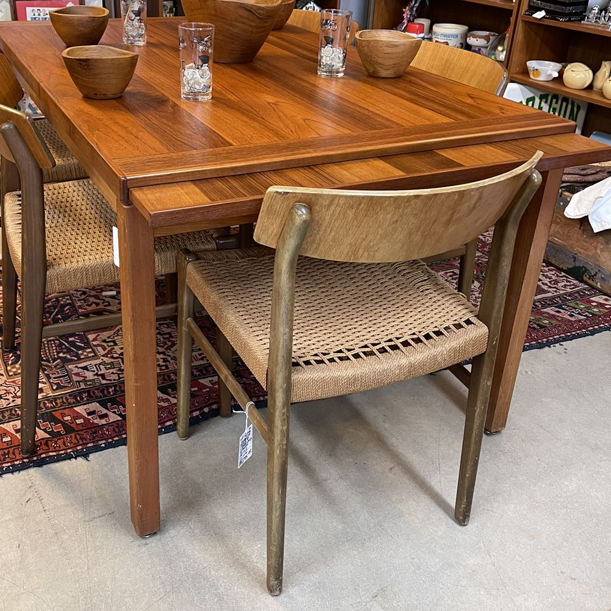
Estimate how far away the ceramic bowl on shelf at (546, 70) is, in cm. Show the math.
Opposite edges: (526, 68), (561, 68)
True span ≈ 14.6 cm
Span in the image = 561 - 526 = 35 px
Focal length ≈ 770 px
Distance = focal length × true span / span in the image = 770 × 14.6 / 35 = 321.2 cm
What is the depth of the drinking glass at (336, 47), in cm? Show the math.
Opposite edges: (336, 9), (331, 77)
True span ≈ 16.4 cm
Span in the image = √((336 - 331)² + (77 - 9)²) = 68 px
Distance = focal length × true span / span in the image = 770 × 16.4 / 68 = 185.7 cm
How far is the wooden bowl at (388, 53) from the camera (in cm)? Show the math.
Opposite edges: (355, 42), (422, 42)
True span ≈ 16.2 cm
Span in the image = 422 - 355 = 67 px
Distance = focal length × true span / span in the image = 770 × 16.2 / 67 = 186.2 cm
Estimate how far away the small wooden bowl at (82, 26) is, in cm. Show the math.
Opposite edges: (50, 20), (108, 20)
True span ≈ 14.5 cm
Span in the image = 108 - 50 = 58 px
Distance = focal length × true span / span in the image = 770 × 14.5 / 58 = 192.5 cm
